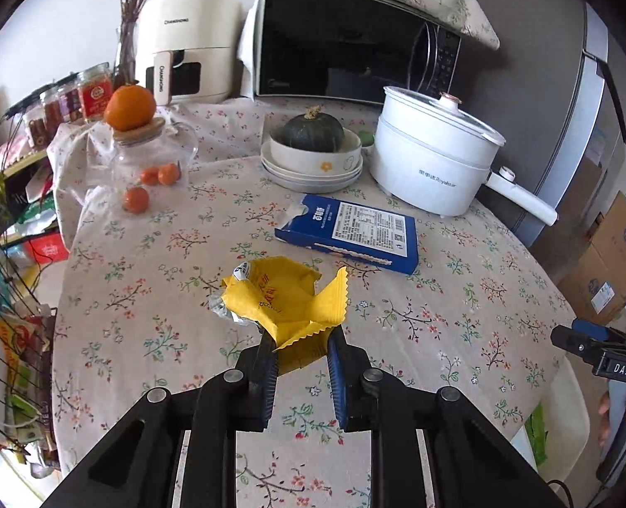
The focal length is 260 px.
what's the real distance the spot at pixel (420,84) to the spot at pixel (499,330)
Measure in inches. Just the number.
20.6
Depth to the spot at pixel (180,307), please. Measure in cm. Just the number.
22.9
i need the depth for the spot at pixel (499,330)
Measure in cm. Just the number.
25.5
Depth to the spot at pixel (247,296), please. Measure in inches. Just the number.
4.6
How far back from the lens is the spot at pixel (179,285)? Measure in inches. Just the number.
9.7
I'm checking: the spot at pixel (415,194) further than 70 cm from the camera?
No
